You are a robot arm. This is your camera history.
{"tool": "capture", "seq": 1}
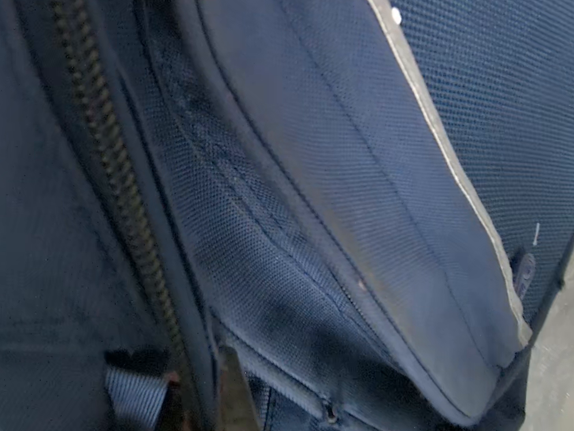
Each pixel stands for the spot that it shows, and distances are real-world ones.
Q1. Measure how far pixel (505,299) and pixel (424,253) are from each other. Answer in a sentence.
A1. Going straight from pixel (505,299) to pixel (424,253) covers 69 millimetres.

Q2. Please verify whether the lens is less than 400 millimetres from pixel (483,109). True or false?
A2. True

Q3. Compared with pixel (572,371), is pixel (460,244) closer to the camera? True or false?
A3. True

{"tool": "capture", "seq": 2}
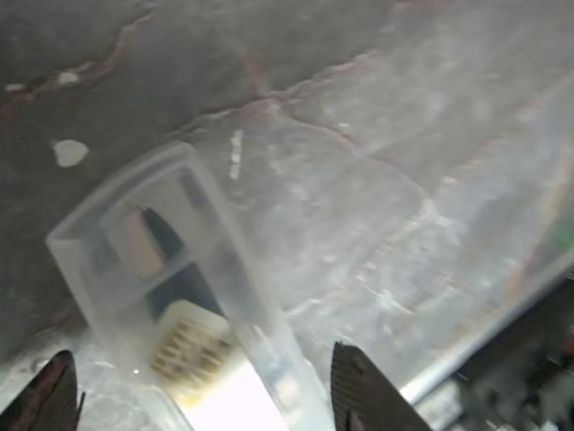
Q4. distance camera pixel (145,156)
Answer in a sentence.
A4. Pixel (145,156) sits 96 millimetres from the camera.

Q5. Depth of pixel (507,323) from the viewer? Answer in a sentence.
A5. Pixel (507,323) is at a depth of 218 millimetres.

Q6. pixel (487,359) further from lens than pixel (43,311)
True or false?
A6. True

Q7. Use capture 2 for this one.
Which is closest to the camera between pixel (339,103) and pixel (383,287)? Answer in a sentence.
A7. Comparing how far pixel (339,103) and pixel (383,287) are from the camera, the nearer is pixel (339,103).

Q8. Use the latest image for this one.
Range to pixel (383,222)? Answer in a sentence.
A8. From where the picture was taken, pixel (383,222) is about 152 millimetres away.

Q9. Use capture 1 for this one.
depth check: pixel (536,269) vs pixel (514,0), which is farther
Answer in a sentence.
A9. Of the two, pixel (536,269) and pixel (514,0), the farther is pixel (536,269).

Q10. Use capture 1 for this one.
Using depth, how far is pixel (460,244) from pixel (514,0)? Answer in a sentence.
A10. The estimated distance from pixel (514,0) to pixel (460,244) is 84 millimetres.

